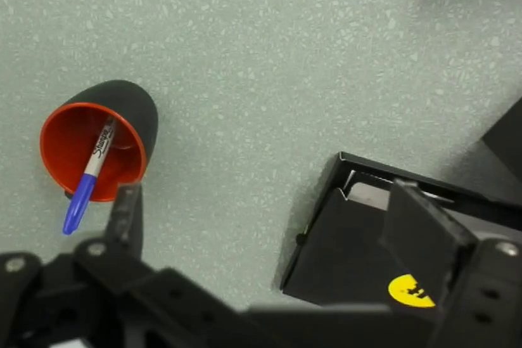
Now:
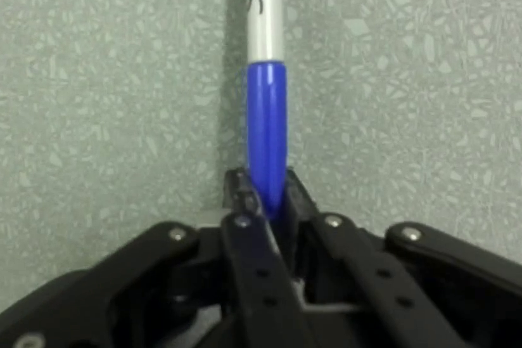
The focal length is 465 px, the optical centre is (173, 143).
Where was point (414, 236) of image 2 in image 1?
on the gripper
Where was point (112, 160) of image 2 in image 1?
[142, 16]
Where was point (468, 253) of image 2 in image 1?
on the gripper
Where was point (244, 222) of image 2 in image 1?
on the gripper
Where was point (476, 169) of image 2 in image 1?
[315, 31]
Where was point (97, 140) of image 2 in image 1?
[135, 4]
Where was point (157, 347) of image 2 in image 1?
on the gripper
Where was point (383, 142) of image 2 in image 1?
[277, 16]
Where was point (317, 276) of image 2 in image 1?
on the gripper
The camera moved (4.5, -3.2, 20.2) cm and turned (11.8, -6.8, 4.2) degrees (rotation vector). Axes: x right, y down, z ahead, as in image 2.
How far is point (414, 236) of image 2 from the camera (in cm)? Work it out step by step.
Same point in image 1: it moves with the camera, so can't triangulate
Depth ≈ 11.7 cm
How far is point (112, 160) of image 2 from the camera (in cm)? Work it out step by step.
Same point in image 1: (142, 16)
Lens distortion: small
Corrected for the turn = (142, 16) rotated by (-11.8, 6.8, -4.2) degrees = (192, 115)
Shift in x = 192 - 112 = 80 px
Pixels from centre = 192 - 173 = 19 px
Depth = (focal length · move right - pixels from centre · move ahead) / shift = (465 · 4.5 - 19 · 20.2) / 80 = (2092.5 - 383.8) / 80 = 1708.7 / 80 = 21.4 cm
